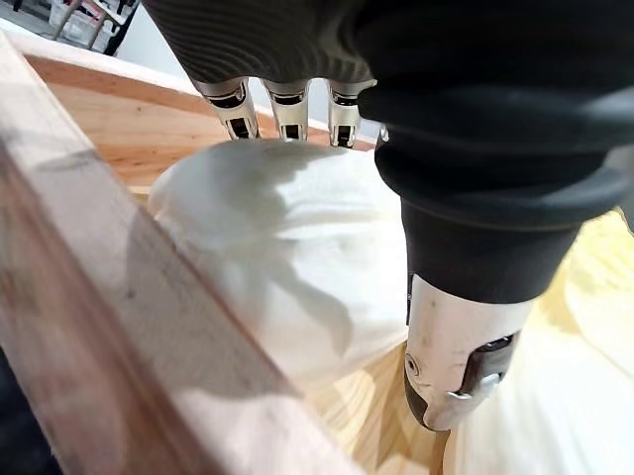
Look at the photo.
The spot at (465, 275) appears at a camera distance of 6.1 cm.
Seen from the camera, the spot at (450, 212) lies at a depth of 5.2 cm.
In the comparison between the spot at (457, 348) and the spot at (160, 161), the closer to the camera is the spot at (457, 348).
Seen from the camera, the spot at (210, 233) lies at a depth of 8.9 cm.
From the viewpoint of this photo, the spot at (295, 250) is 9.8 cm away.
The distance from the camera to the spot at (423, 45) is 4.5 cm.
